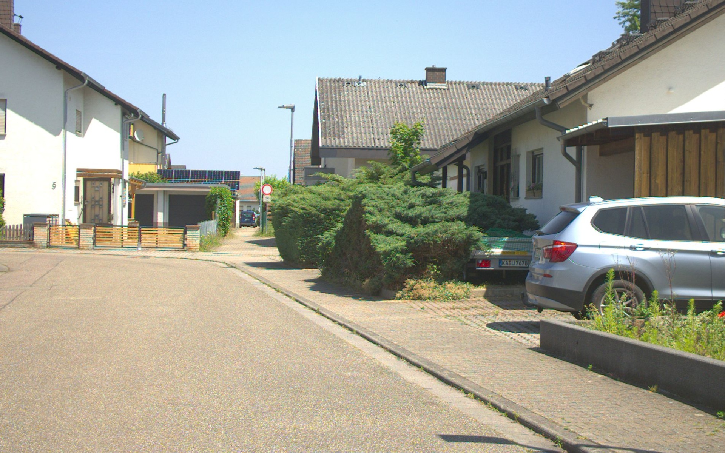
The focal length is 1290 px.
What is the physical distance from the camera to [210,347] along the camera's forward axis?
1427cm

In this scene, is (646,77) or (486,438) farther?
(646,77)

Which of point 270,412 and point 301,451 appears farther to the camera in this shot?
point 270,412

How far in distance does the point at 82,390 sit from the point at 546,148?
17.7 meters

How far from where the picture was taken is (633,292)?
51.4 ft

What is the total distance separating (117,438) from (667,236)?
923 cm

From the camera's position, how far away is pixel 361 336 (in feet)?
54.3

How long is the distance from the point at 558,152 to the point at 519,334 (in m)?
10.2

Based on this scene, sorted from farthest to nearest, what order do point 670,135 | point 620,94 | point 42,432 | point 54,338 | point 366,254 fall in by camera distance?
point 366,254 > point 620,94 > point 670,135 > point 54,338 > point 42,432

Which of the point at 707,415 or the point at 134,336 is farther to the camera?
the point at 134,336

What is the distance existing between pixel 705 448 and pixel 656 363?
2.75 meters

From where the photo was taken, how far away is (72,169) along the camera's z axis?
48570mm

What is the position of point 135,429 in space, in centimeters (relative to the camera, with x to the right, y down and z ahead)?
(-154, 141, 889)

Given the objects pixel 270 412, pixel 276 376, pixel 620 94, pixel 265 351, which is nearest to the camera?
pixel 270 412

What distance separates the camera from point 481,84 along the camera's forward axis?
185 feet

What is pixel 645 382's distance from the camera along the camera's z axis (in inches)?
456

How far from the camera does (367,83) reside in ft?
183

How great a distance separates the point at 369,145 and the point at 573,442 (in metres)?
41.8

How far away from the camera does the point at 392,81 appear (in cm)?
5596

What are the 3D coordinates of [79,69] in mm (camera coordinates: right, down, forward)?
(-10425, -5629, 48039)

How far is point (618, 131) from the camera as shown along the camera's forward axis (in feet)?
65.6

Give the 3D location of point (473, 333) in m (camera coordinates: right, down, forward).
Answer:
(1.42, 1.39, 16.23)

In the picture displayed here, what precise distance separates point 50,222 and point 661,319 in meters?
35.3
